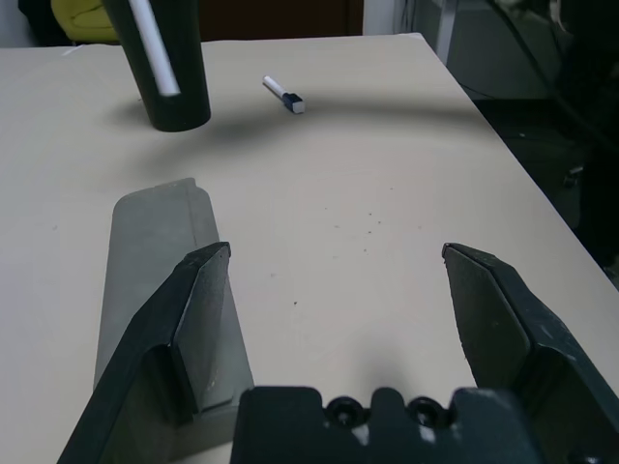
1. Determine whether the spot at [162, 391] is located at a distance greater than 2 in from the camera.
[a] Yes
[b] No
[a] Yes
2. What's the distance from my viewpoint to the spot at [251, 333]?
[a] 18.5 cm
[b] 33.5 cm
[a] 18.5 cm
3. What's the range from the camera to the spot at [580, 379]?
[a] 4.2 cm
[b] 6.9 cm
[b] 6.9 cm
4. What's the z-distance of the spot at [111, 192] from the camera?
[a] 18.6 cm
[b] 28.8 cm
[b] 28.8 cm
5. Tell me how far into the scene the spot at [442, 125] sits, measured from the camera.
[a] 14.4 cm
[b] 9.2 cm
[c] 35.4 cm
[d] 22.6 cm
[c] 35.4 cm
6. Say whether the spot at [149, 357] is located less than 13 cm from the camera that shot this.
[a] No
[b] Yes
[b] Yes
